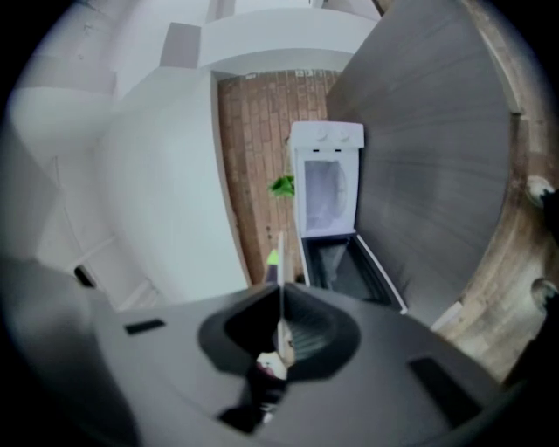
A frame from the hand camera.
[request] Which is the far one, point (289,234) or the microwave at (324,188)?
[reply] point (289,234)
